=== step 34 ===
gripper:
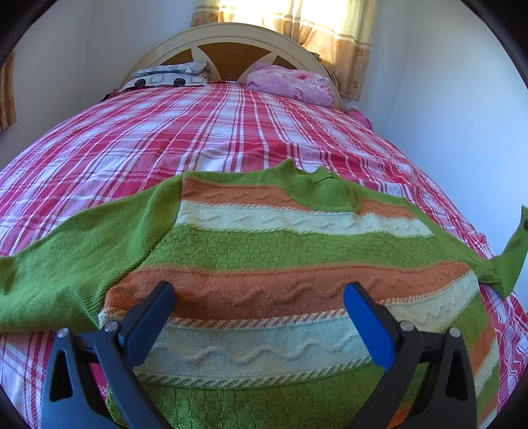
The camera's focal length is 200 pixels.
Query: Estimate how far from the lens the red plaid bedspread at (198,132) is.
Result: About 340 mm from the camera.
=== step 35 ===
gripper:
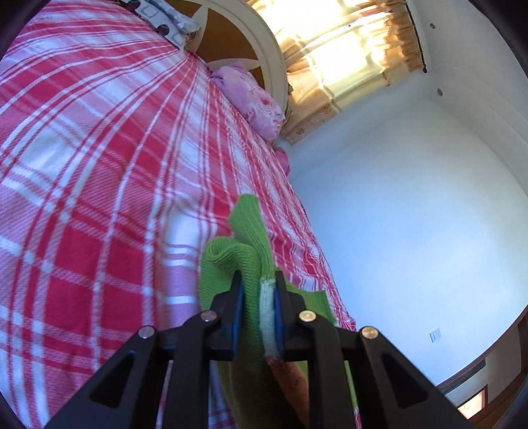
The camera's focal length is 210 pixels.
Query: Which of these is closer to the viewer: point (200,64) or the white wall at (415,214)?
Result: Point (200,64) is in front.
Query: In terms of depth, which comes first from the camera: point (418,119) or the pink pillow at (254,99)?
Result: The pink pillow at (254,99) is nearer.
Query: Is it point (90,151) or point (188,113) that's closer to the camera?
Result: Point (90,151), by the look of it.
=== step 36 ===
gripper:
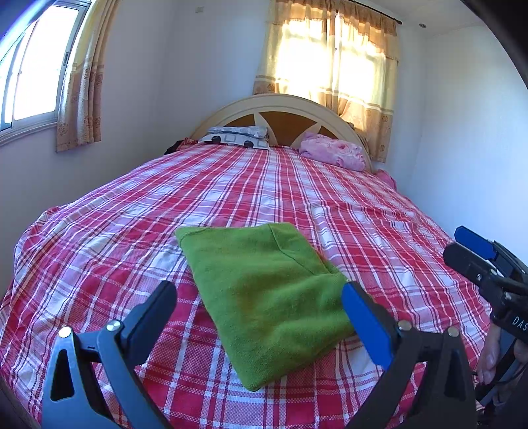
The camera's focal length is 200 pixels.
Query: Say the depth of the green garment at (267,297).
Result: Depth: 221 mm.
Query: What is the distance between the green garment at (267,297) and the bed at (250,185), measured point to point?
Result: Roughly 513 mm.
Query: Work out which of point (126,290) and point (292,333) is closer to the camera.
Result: point (292,333)
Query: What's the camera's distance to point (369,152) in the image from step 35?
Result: I'd say 1823 mm.
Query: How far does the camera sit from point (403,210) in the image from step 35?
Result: 1406 mm or so.
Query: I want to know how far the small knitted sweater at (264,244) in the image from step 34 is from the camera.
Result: Looks like 153 mm.
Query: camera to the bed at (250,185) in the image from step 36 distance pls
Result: The bed at (250,185) in the image from step 36 sits about 684 mm away.
